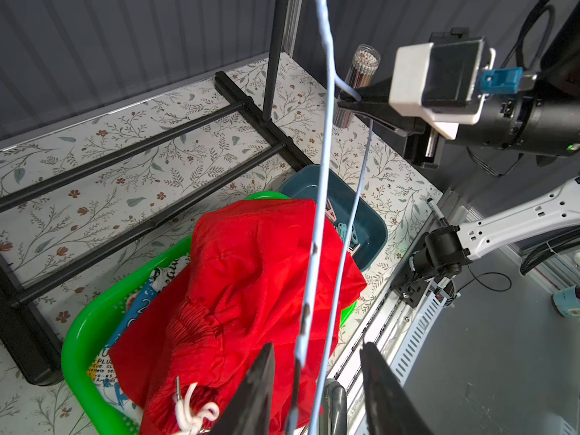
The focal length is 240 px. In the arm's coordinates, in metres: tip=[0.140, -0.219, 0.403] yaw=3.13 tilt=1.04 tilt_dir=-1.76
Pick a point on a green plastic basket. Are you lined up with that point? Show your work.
Green plastic basket: at (74, 331)
Going straight down, the gripper lands at: (254, 370)
Gap right in the picture ≈ -0.227 m
Gap up in the picture ≈ 0.036 m
Picture right, in the arm's axes = (cos(yaw), sin(yaw)) = (cos(3.13), sin(3.13)) = (-1.000, 0.012)
Picture up, in the arm's axes = (-sin(yaw), cos(yaw)) = (-0.012, -1.000)
Move = gap right × picture right + gap up × picture up = -0.227 × (-1.000, 0.012) + 0.036 × (-0.012, -1.000) = (0.227, -0.039) m
New position = tip + move = (0.140, -0.219) + (0.227, -0.039) = (0.367, -0.258) m
Distance to move = √(0.227² + (-0.039)²) = 0.230 m
Lined up (within 0.02 m)? 0.230 ≥ 0.02, so no
